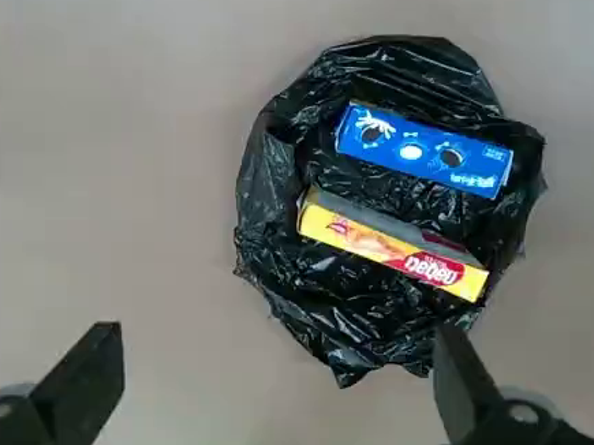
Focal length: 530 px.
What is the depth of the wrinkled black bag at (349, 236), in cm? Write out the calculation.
Real size ≈ 33.4 cm
Endpoints: (271, 310), (496, 99)
Size in the image = √((496 − 271)² + (310 − 99)²) = 308 px
Depth = focal length × real size / size in the image = 530 × 33.4 / 308 = 57.5 cm
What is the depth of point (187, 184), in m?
0.612
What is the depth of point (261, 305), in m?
0.649
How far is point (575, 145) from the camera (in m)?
0.599
